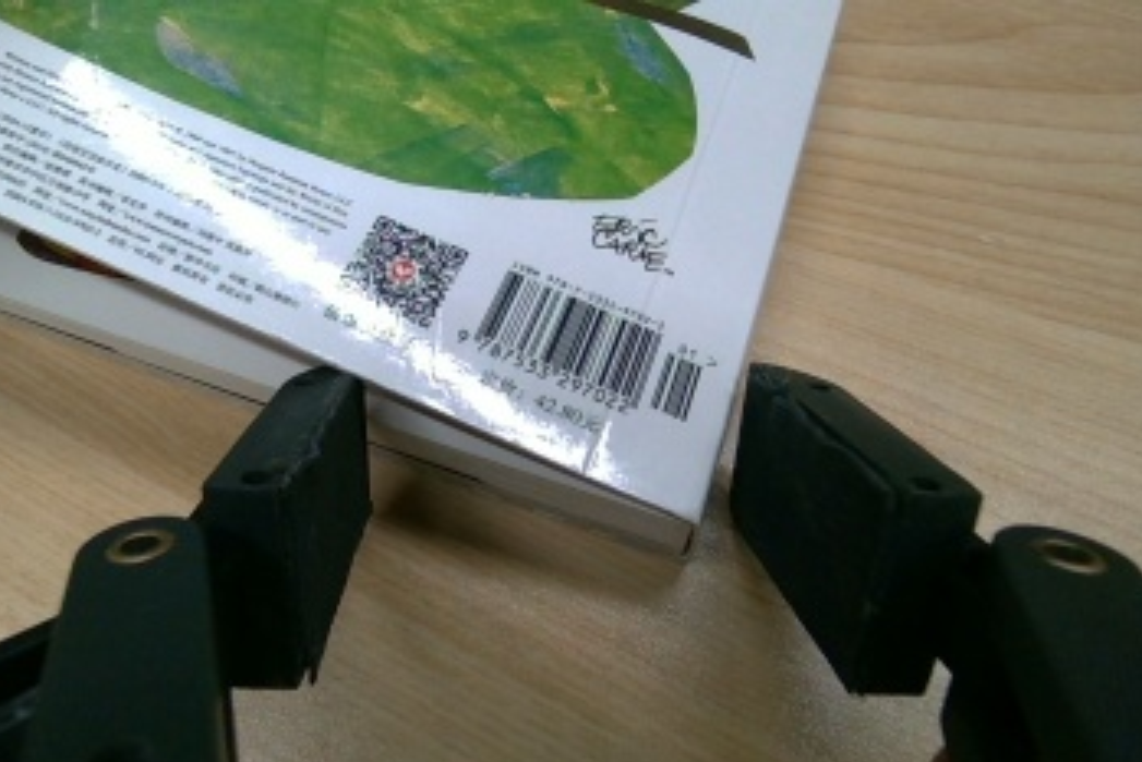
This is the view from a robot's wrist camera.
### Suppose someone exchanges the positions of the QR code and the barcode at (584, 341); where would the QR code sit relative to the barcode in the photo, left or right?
right

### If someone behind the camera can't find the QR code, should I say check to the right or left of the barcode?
left

